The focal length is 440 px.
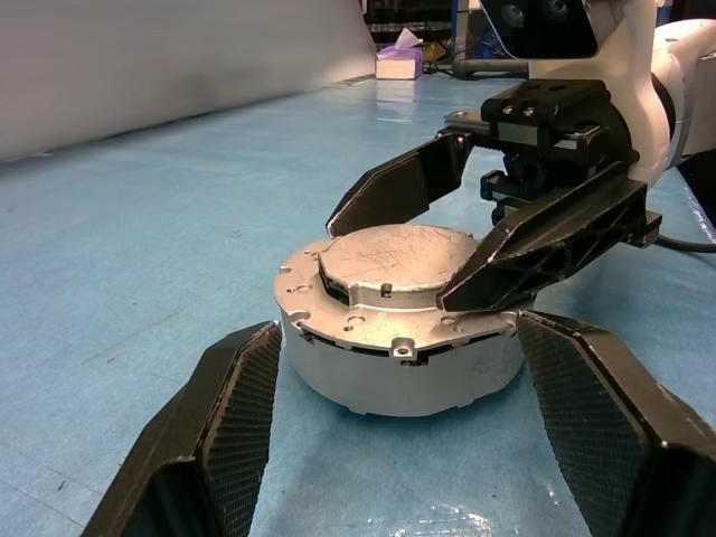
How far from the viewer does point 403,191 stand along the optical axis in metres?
0.183

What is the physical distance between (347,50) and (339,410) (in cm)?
103.6

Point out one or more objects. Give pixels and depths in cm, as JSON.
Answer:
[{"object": "tissue box", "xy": [399, 62], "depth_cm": 98.4}]

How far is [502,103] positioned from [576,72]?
29 mm

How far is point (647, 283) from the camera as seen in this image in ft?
0.735

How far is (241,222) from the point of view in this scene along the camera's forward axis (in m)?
0.315

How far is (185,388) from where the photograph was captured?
74 millimetres

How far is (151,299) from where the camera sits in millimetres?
226

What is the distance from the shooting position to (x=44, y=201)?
0.374 metres

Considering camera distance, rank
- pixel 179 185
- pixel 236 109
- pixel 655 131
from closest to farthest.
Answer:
pixel 655 131 < pixel 179 185 < pixel 236 109

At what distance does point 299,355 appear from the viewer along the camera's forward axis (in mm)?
148

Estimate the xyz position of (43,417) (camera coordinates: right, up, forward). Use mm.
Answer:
(-114, -52, 157)

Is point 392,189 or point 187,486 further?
point 392,189

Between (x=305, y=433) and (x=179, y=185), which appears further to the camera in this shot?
(x=179, y=185)

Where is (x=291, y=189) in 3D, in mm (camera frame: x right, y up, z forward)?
(-57, 71, 373)

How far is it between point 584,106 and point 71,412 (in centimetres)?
21.4

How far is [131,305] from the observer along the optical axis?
221 millimetres

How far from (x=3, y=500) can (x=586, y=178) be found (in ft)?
0.690
